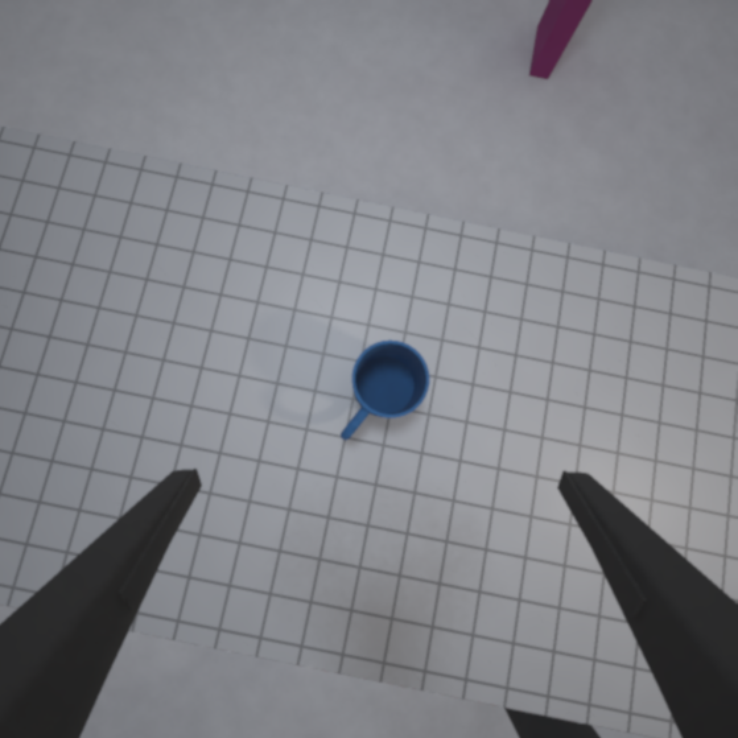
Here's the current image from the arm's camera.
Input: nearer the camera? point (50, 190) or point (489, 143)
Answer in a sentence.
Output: Checking point (50, 190) against point (489, 143), the one with less depth is point (50, 190).
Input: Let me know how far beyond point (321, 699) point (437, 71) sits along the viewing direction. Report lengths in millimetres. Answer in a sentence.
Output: The depth of point (437, 71) minus the depth of point (321, 699) comes out to 304 mm.
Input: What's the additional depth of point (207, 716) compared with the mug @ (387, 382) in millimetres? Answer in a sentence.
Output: From the viewpoint, point (207, 716) is farther than the mug @ (387, 382) by approximately 795 mm.
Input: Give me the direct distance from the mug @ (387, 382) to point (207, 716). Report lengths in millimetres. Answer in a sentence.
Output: The vector from the mug @ (387, 382) to point (207, 716) has a length of 1484 mm.
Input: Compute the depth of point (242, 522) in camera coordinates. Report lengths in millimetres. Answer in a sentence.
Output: Seen from the camera, point (242, 522) lies at a depth of 389 mm.
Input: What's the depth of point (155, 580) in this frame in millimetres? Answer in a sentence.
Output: The depth of point (155, 580) is 379 mm.
